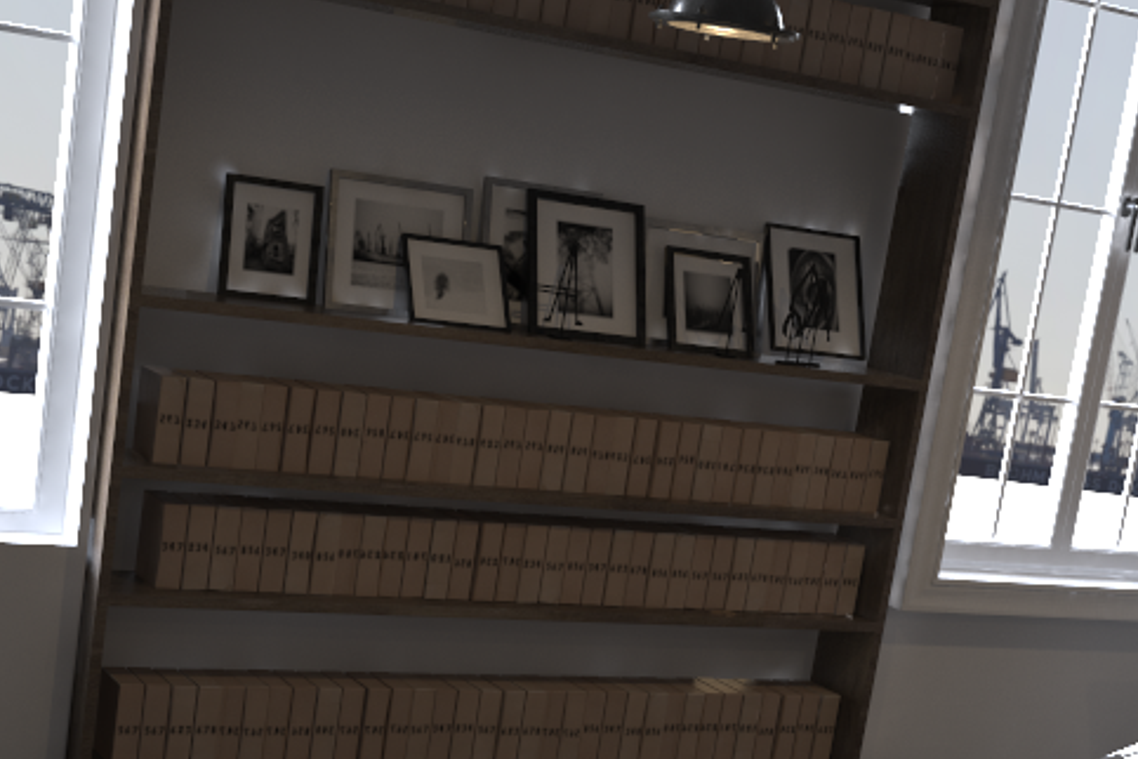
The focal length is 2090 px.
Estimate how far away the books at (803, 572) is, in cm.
642.1
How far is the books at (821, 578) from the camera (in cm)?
645.6
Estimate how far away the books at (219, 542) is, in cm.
548.2
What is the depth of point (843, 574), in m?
6.455
